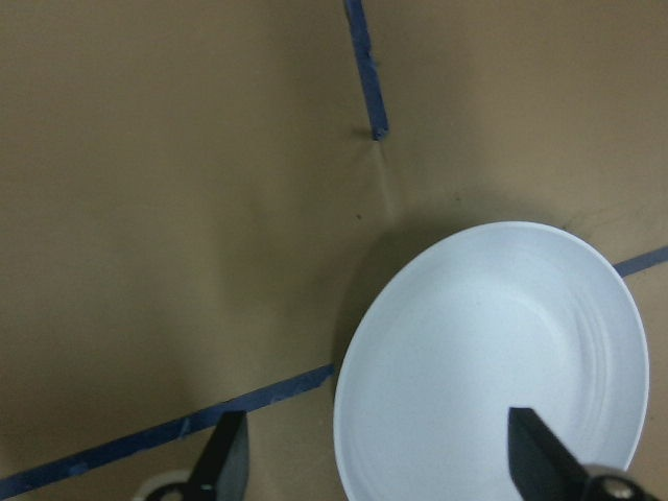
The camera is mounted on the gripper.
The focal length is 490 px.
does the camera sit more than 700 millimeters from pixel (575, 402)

Nope

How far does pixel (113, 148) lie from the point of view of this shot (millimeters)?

223

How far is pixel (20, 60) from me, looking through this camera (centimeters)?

20.7

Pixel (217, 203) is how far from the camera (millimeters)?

241

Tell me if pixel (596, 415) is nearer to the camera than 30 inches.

Yep

